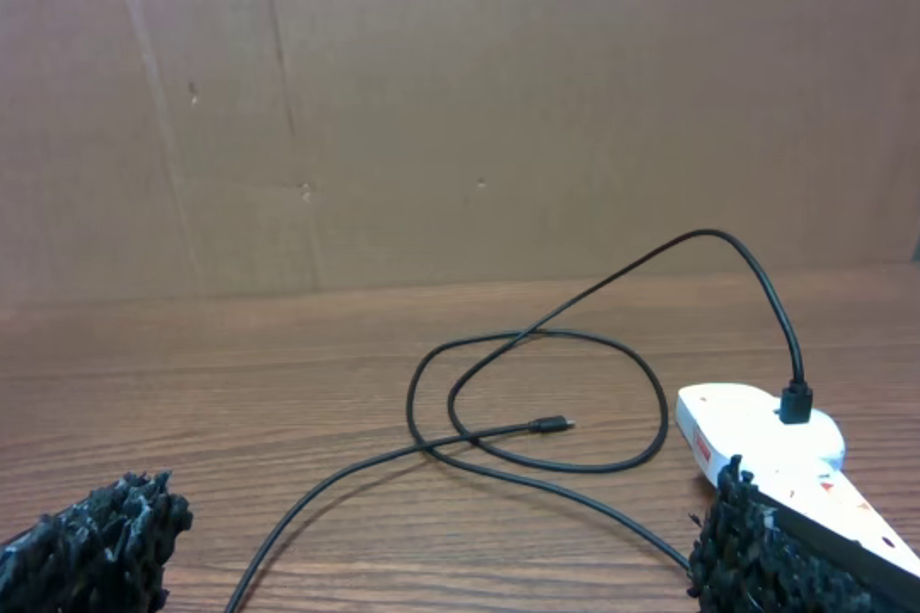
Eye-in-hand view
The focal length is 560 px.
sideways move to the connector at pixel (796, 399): 185 millimetres right
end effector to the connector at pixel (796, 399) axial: 170 millimetres
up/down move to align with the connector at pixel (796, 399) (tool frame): 94 millimetres down
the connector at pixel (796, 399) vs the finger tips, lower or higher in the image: higher
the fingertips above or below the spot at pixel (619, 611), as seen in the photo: above
